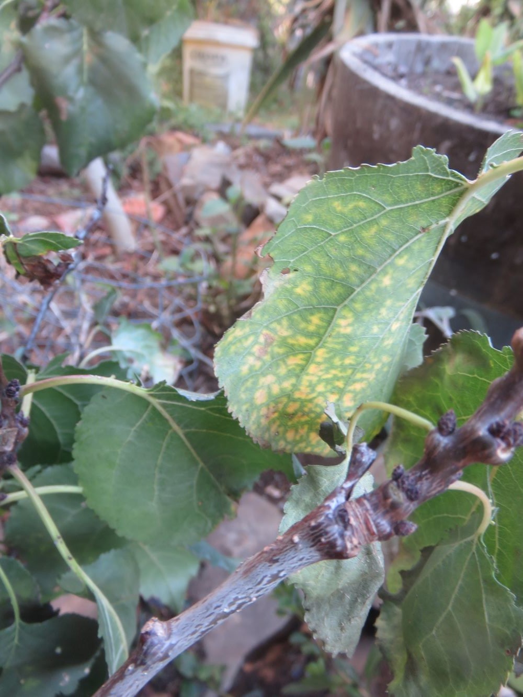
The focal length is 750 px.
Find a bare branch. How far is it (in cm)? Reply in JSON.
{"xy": [70, 267], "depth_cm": 30.8}
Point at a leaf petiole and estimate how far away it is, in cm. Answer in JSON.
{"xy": [384, 408], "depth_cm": 20.2}
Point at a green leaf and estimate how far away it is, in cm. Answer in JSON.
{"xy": [164, 462], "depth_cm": 25.6}
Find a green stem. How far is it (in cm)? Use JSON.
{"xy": [64, 548], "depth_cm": 25.3}
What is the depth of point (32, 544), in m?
0.31
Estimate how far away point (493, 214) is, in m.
0.45
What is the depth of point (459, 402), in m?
0.22
